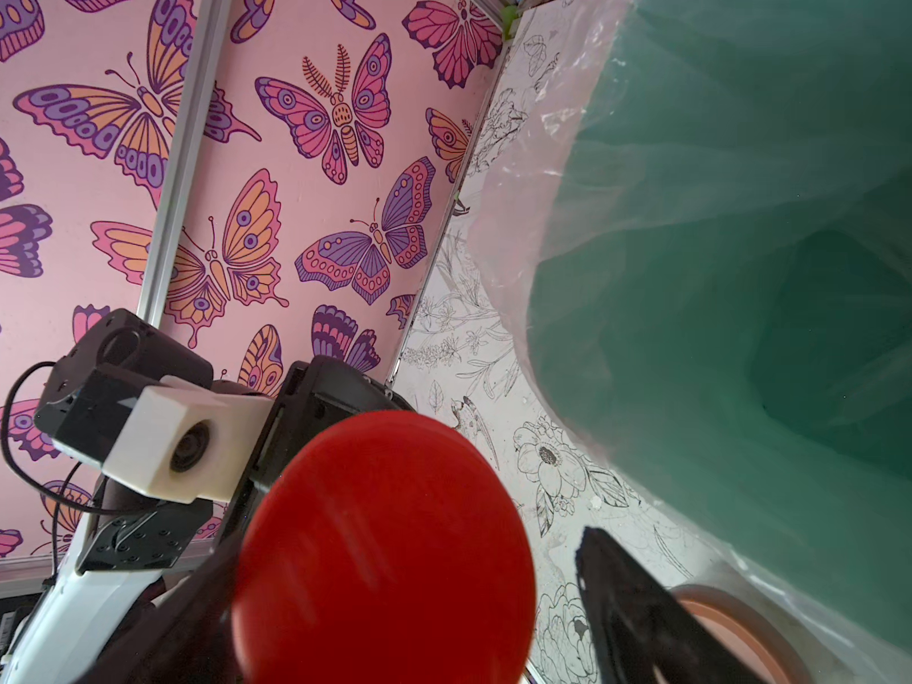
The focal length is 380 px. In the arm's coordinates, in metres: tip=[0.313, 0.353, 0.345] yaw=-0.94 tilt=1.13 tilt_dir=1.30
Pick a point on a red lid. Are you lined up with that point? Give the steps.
Red lid: at (388, 550)
Where the gripper would land if it went straight down: (775, 505)
Gap right in the picture: about 0.013 m, ignoring height (the point only appears left of the landing spot because of the viewpoint)
Gap up in the picture: about 0.004 m
Picture right, in the arm's axes = (cos(yaw), sin(yaw)) = (cos(-0.94), sin(-0.94)) = (0.590, -0.808)
Picture up, in the arm's axes = (-sin(yaw), cos(yaw)) = (0.808, 0.590)
Move = gap right * picture right + gap up * picture up = 0.013 * (0.590, -0.808) + 0.004 * (0.808, 0.590) = (0.011, -0.008) m
Target = tip + move = (0.313, 0.353) + (0.011, -0.008) = (0.324, 0.345) m
Distance to move = sqrt(0.011^2 + (-0.008)^2) = 0.014 m
Lined up (within 0.02 m)? 0.014 < 0.02, so yes
